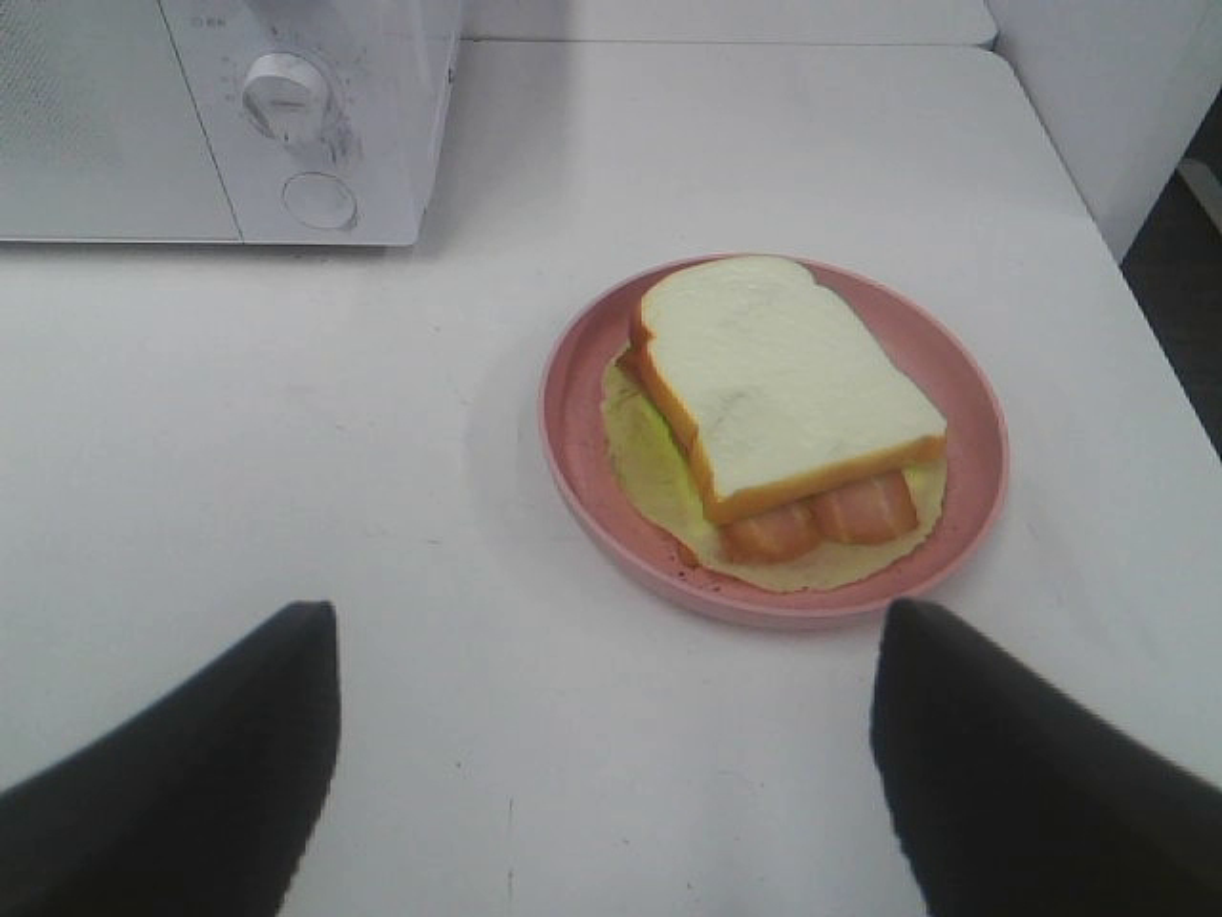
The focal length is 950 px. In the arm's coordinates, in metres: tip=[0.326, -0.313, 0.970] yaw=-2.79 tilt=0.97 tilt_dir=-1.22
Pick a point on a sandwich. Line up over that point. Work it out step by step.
Sandwich: pixel (781, 379)
Where the gripper would land: below the picture
Offset right in the picture: about 0.081 m
Offset up in the picture: about 0.210 m
Picture right, in the arm's axes = (cos(yaw), sin(yaw)) = (cos(-2.79), sin(-2.79)) = (-0.939, -0.344)
Picture up, in the arm's axes = (-sin(yaw), cos(yaw)) = (0.344, -0.939)
Move = offset right * picture right + offset up * picture up = 0.081 * (-0.939, -0.344) + 0.210 * (0.344, -0.939) = (-0.004, -0.225) m
Target = tip + move = (0.326, -0.313) + (-0.004, -0.225) = (0.322, -0.538) m
Length of the move = sqrt((-0.004)^2 + (-0.225)^2) = 0.225 m
Already lined up (within 0.02 m)? 0.225 >= 0.02, so no
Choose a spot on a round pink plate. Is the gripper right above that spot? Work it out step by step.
Round pink plate: pixel (963, 480)
Where the gripper would land: below the picture
Offset right in the picture: about 0.164 m
Offset up in the picture: about 0.179 m
Picture right, in the arm's axes = (cos(yaw), sin(yaw)) = (cos(-2.79), sin(-2.79)) = (-0.939, -0.344)
Picture up, in the arm's axes = (-sin(yaw), cos(yaw)) = (0.344, -0.939)
Move = offset right * picture right + offset up * picture up = 0.164 * (-0.939, -0.344) + 0.179 * (0.344, -0.939) = (-0.092, -0.224) m
Target = tip + move = (0.326, -0.313) + (-0.092, -0.224) = (0.234, -0.537) m
Length of the move = sqrt((-0.092)^2 + (-0.224)^2) = 0.242 m
Lined up (within 0.02 m)? 0.242 >= 0.02, so no
